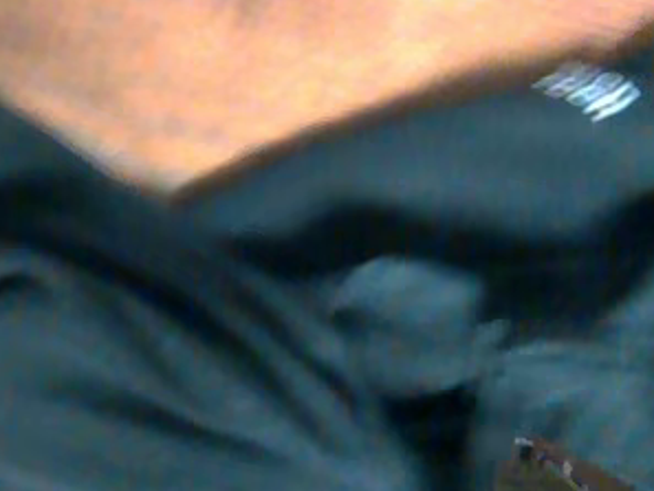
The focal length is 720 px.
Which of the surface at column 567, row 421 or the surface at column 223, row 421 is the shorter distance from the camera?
the surface at column 223, row 421
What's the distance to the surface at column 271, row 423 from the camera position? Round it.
about 9 in
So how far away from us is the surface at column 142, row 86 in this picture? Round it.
about 10 in
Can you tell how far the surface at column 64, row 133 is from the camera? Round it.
about 10 in
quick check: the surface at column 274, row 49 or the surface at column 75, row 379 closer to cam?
the surface at column 75, row 379
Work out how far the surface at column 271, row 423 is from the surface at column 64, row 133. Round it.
about 5 in
